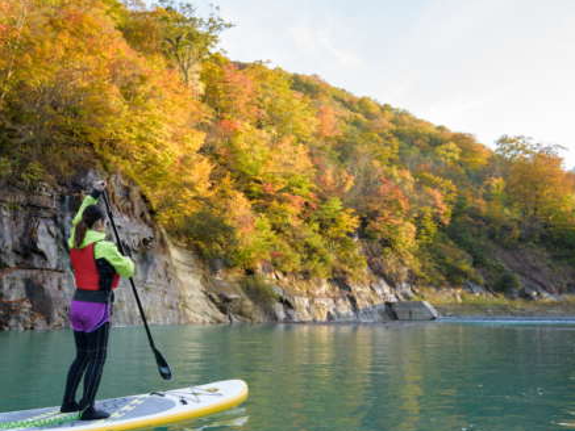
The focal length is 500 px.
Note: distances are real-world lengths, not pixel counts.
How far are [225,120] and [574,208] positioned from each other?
4221cm

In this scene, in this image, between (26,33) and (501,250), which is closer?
(26,33)

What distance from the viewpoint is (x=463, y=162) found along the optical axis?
72.2m

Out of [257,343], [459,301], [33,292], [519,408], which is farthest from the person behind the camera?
[459,301]

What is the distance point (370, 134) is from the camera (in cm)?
6025

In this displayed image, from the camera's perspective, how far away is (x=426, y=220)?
154 feet

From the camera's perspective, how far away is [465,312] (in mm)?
39451

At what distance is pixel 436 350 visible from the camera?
12882 mm

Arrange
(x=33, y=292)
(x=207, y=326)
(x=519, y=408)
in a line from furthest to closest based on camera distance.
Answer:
(x=207, y=326)
(x=33, y=292)
(x=519, y=408)

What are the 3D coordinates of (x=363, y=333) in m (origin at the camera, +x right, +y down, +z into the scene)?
(2.91, 4.56, 19.61)

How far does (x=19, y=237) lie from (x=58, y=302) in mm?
2827

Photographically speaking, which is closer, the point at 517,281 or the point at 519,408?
the point at 519,408

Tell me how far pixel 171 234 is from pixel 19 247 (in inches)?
394

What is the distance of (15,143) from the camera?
19.0 m

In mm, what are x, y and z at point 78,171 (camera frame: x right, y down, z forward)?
(-8914, -1881, 20910)

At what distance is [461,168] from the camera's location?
2674 inches

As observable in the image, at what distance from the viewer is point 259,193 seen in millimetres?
33238

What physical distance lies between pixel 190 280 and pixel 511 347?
1595 centimetres

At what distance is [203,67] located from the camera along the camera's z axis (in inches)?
1500

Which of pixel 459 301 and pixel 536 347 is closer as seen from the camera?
pixel 536 347

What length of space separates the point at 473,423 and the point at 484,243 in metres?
48.9

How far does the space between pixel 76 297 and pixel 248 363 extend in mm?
5389

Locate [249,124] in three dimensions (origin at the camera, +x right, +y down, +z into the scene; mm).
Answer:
(-2772, -6434, 36039)
